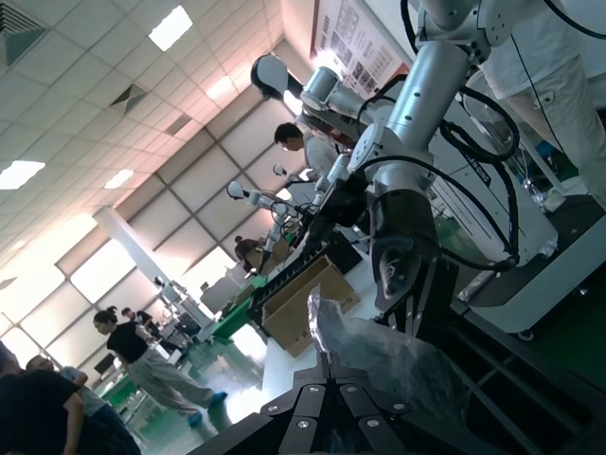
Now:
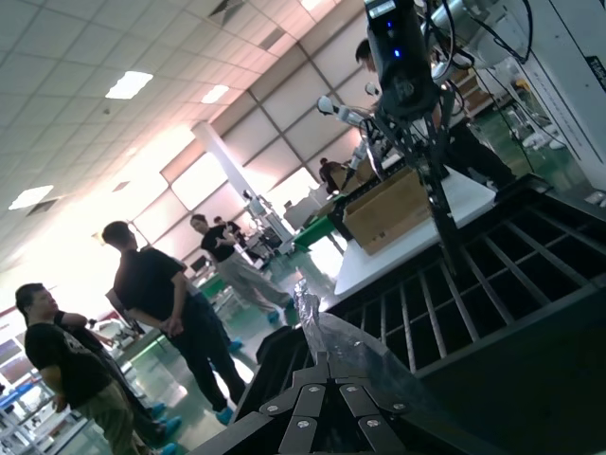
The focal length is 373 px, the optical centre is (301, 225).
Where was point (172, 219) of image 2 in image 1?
[72, 315]
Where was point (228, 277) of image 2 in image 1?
[140, 379]
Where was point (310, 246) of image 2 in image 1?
[230, 337]
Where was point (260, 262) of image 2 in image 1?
[178, 353]
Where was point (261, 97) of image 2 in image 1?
[170, 179]
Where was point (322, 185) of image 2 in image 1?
[239, 263]
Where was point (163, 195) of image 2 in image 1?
[59, 289]
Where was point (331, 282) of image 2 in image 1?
[257, 365]
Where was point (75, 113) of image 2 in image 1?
out of view
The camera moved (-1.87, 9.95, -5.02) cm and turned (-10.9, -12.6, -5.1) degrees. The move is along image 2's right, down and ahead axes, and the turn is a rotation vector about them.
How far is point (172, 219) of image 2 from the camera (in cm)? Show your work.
Match in image 1: (72, 315)
Lens distortion: small
Without the rotation = (72, 315) rotated by (10.9, 12.6, 5.1) degrees = (173, 222)
Shift in y = 222 − 219 = 3 px, too small to triangulate
Depth by eye ≈ 735.6 cm
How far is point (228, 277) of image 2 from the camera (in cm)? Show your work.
Match in image 1: (140, 379)
Lens distortion: small
Without the rotation = (140, 379) rotated by (10.9, 12.6, 5.1) degrees = (228, 284)
Shift in y = 284 − 277 = 7 px, too small to triangulate
Depth by eye ≈ 394.0 cm
